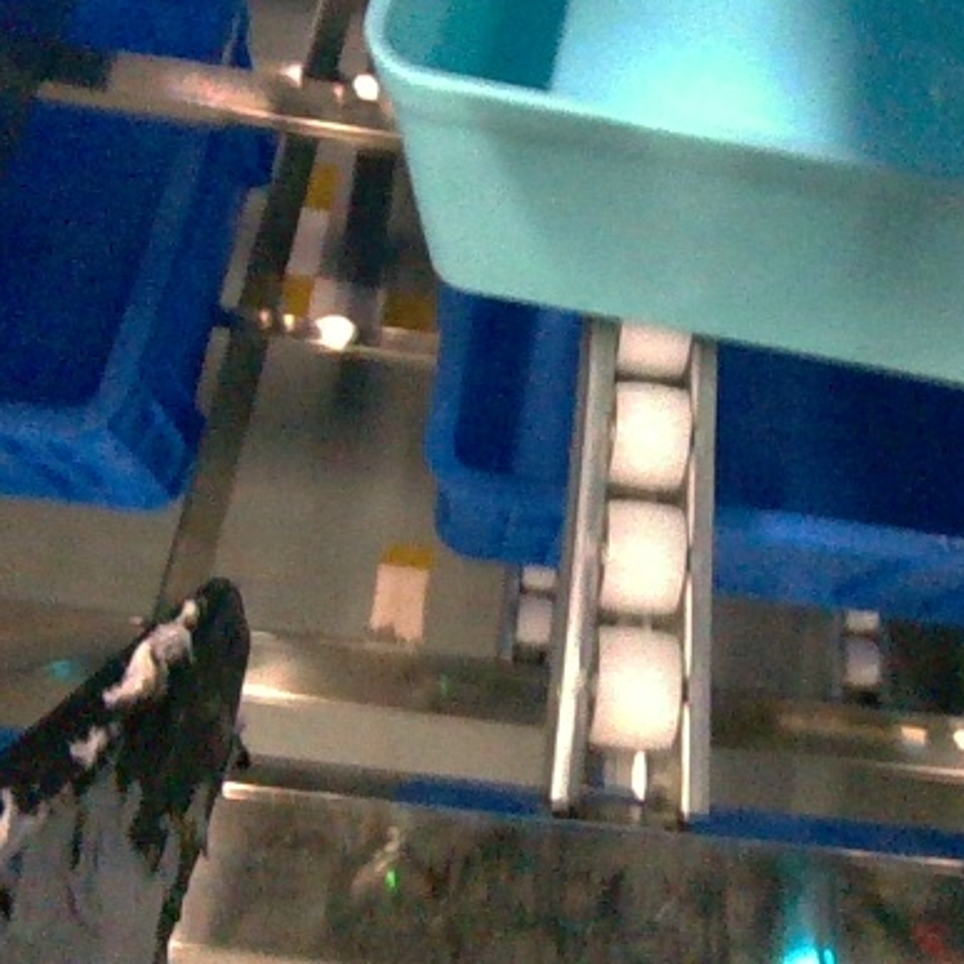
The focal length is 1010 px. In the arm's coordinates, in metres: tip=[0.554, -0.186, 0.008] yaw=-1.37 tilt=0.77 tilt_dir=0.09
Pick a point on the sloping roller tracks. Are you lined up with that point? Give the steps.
Sloping roller tracks: at (640, 603)
Spot straight below the gripper: (549, 615)
Error right in the image ≈ 0.025 m
Error up in the image ≈ 0.002 m
Image right, in the arm's axes = (cos(yaw), sin(yaw)) = (cos(-1.37), sin(-1.37)) = (0.199, -0.980)
Image up, in the arm's axes = (-sin(yaw), cos(yaw)) = (0.980, 0.199)
Move = error right · image right + error up · image up = 0.025 · (0.199, -0.980) + 0.002 · (0.980, 0.199) = (0.007, -0.024) m
Goal = tip + move = (0.554, -0.186) + (0.007, -0.024) = (0.561, -0.210) m
Distance to move = √(0.007² + (-0.024)²) = 0.025 m
Lined up (within 0.02 m)? 0.025 ≥ 0.02, so no
